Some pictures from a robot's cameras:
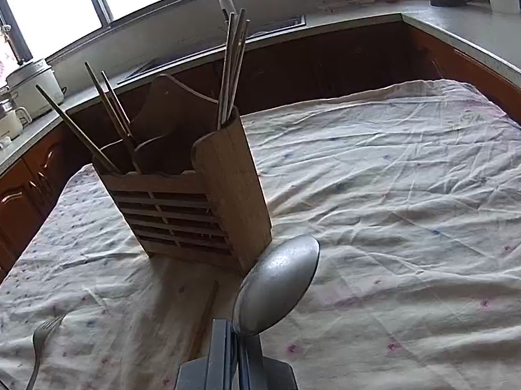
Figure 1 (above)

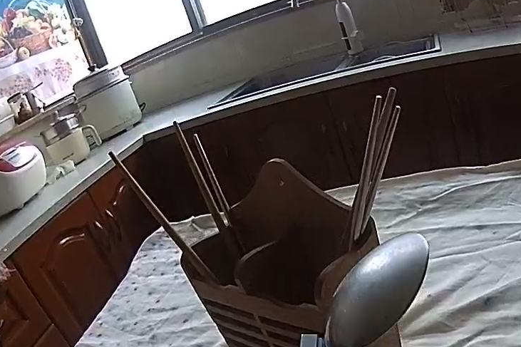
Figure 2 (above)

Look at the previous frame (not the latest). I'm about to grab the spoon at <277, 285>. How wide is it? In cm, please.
It's about 1.8 cm across.
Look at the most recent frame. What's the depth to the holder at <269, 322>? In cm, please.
That's 31.1 cm.
